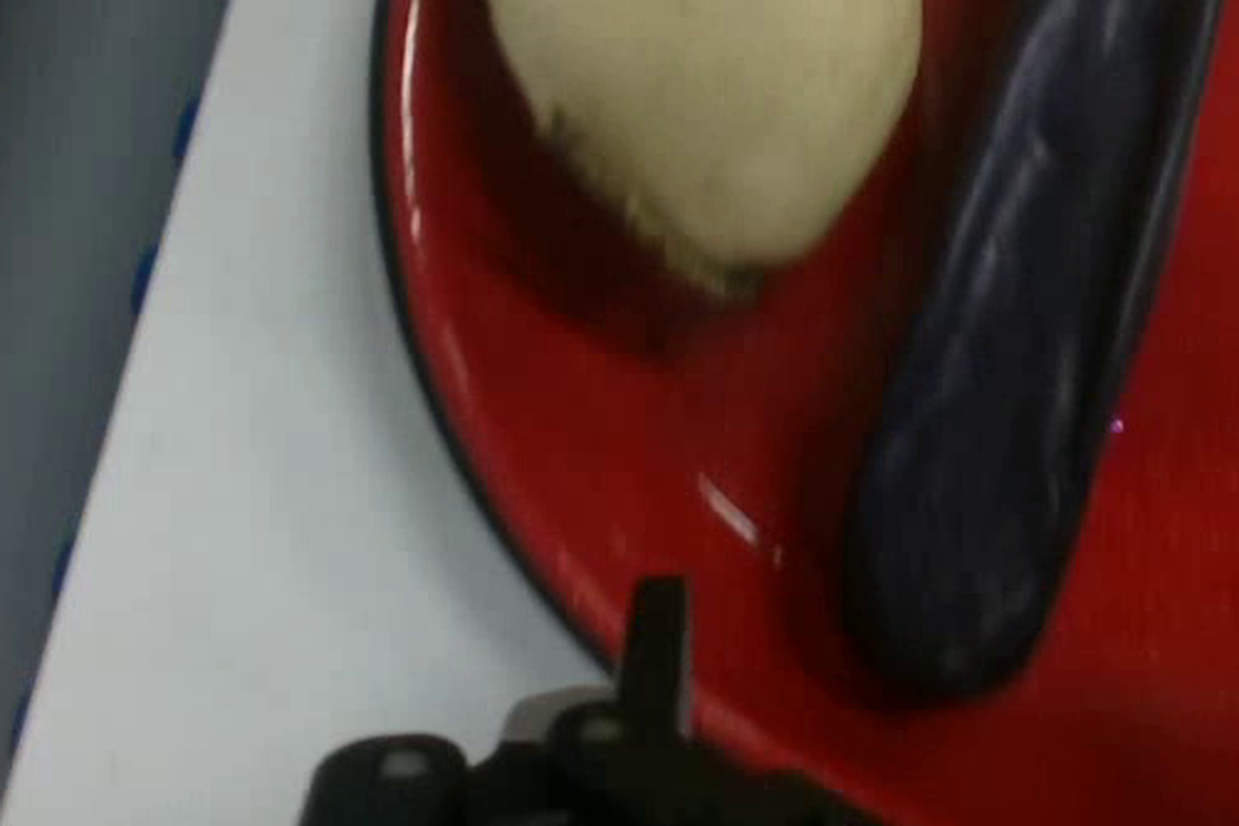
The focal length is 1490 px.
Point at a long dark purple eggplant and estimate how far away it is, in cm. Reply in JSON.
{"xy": [970, 495], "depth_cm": 24.2}
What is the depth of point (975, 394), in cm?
24.2
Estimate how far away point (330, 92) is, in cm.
27.5
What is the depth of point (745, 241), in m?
0.23
